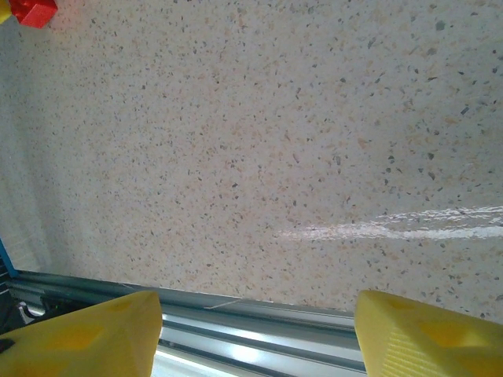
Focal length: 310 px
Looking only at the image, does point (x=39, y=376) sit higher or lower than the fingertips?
lower

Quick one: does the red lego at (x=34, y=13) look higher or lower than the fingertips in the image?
higher

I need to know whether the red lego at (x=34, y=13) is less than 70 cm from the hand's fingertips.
yes

